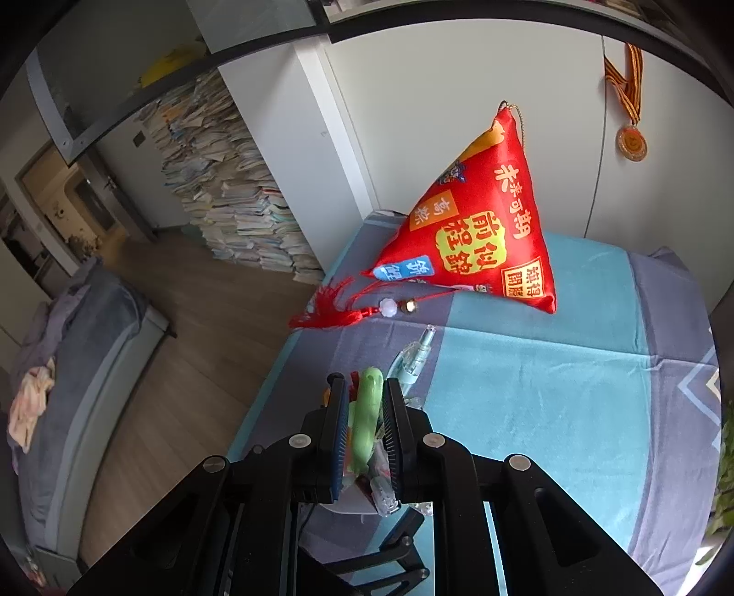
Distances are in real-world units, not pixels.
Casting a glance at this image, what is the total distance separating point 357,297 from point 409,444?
10.91 inches

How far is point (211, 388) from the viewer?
99.6cm

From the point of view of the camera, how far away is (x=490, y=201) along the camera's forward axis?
208mm

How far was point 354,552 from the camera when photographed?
18.1cm

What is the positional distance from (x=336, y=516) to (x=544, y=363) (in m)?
0.243

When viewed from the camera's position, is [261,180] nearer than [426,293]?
No

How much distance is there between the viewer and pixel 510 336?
0.261m

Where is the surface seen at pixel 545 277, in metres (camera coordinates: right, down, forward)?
(0.179, -0.036, 0.238)

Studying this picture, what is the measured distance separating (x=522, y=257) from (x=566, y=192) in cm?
37.6

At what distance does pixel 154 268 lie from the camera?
75.16 inches

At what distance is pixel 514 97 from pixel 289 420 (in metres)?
0.589

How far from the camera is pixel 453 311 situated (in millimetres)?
300

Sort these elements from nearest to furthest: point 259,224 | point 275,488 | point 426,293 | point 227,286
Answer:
point 275,488 → point 426,293 → point 259,224 → point 227,286

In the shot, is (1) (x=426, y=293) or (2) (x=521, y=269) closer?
(2) (x=521, y=269)

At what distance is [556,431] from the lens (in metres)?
0.195

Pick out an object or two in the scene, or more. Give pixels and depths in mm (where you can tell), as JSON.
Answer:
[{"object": "red pouch", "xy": [476, 229], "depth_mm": 221}, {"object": "medal", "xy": [631, 143]}]

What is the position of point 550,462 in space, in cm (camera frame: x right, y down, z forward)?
(16.1, 13.0, 18.1)

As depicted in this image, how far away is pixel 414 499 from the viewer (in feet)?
0.228
